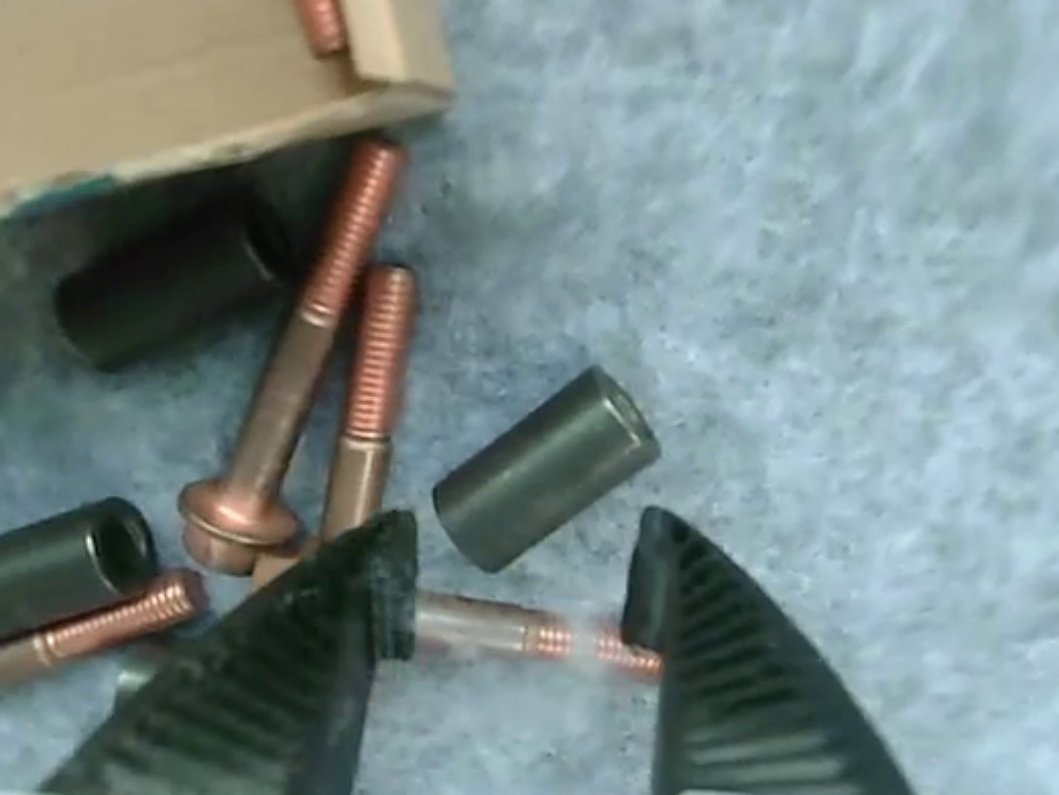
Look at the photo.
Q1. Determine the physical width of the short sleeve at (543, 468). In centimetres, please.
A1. The short sleeve at (543, 468) is roughly 1.7 cm across.

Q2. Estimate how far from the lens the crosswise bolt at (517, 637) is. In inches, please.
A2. Seen from the camera, the crosswise bolt at (517, 637) lies at a depth of 6.4 in.

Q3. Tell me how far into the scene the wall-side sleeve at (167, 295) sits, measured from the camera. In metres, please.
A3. The z-distance from the camera to the wall-side sleeve at (167, 295) is 0.142 m.

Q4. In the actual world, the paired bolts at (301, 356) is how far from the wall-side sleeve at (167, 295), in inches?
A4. The distance of the paired bolts at (301, 356) from the wall-side sleeve at (167, 295) is about 0.9 in.

